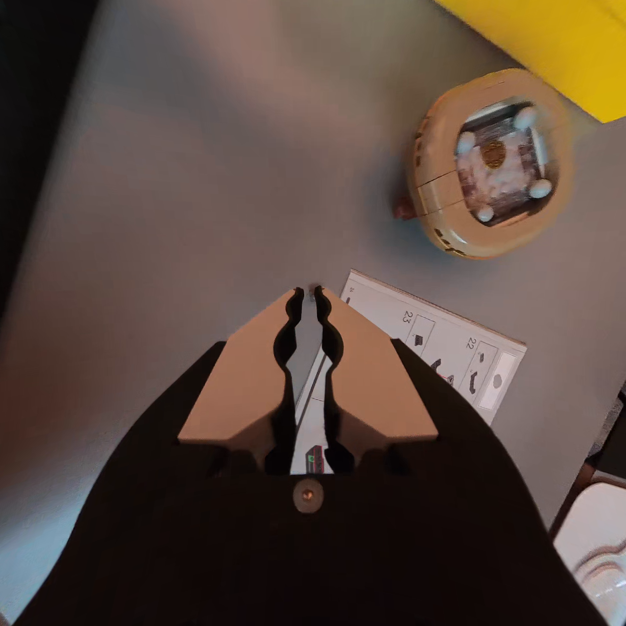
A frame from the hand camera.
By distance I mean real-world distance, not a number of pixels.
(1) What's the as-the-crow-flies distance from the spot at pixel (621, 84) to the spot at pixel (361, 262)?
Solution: 209 mm or so.
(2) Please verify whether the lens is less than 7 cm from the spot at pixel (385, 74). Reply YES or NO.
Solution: NO
